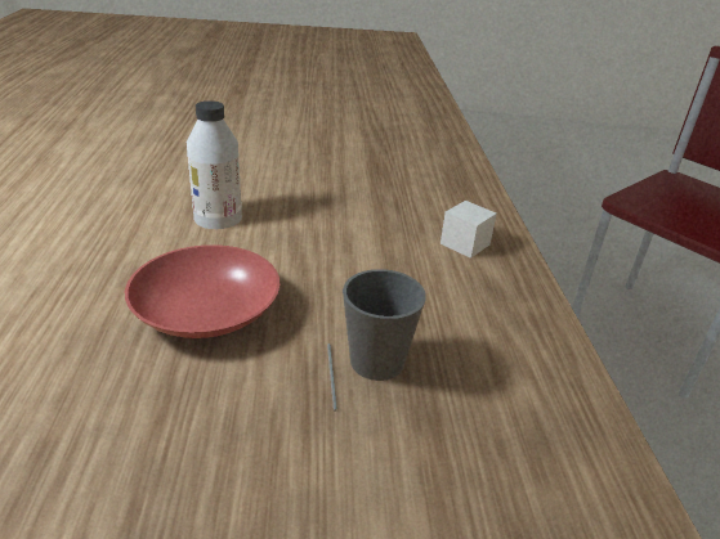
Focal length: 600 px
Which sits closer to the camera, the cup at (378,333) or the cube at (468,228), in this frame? Should be the cup.
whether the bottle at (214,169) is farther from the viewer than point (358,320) Yes
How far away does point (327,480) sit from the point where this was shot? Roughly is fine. The camera is 0.43 meters from point (327,480).
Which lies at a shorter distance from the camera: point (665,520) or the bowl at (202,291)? Point (665,520).
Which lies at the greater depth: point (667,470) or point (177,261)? My answer is point (667,470).
